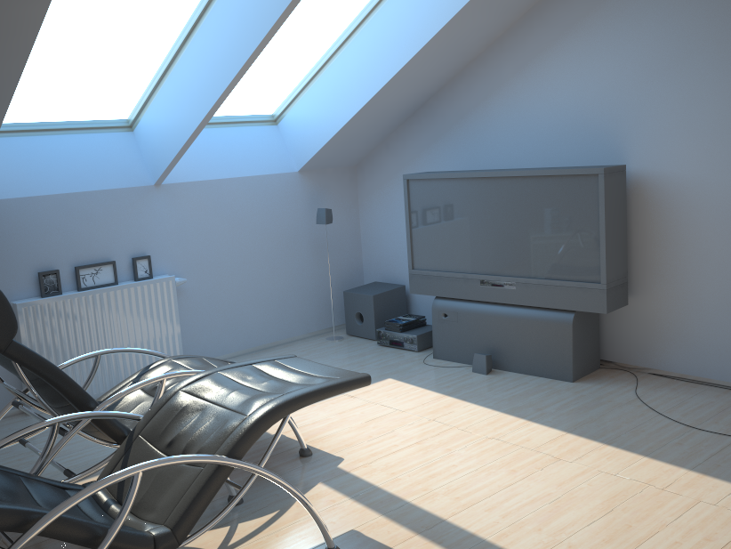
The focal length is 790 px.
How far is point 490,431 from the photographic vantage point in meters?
4.60

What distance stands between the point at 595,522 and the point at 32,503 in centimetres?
231

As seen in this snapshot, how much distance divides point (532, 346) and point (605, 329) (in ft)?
1.86

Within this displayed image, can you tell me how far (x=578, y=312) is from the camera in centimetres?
538

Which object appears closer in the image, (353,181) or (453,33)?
(453,33)

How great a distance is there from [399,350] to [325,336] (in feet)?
2.97

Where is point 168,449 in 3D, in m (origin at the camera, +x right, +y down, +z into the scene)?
(-0.81, 0.72, 3.25)

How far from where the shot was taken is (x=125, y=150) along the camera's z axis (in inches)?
239

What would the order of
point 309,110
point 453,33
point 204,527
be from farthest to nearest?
point 309,110 > point 453,33 > point 204,527

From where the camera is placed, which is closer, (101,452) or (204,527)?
(204,527)

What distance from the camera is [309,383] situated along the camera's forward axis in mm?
3426

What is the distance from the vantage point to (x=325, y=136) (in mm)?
6614

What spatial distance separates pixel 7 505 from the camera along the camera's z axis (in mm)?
2476

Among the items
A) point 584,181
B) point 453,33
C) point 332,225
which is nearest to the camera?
point 584,181

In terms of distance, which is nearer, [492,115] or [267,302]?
[492,115]

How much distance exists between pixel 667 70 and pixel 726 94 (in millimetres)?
414

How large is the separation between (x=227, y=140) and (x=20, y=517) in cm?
462

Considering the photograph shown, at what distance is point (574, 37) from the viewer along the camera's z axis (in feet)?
18.0

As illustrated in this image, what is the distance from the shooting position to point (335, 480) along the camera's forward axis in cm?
408

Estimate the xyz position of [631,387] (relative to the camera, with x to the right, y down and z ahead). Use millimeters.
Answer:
(1753, 743, 5210)

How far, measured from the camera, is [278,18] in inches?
180

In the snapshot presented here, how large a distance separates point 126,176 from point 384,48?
2.18 metres

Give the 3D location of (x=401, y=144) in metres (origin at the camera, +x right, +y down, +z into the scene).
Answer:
(0.32, -1.14, 6.92)
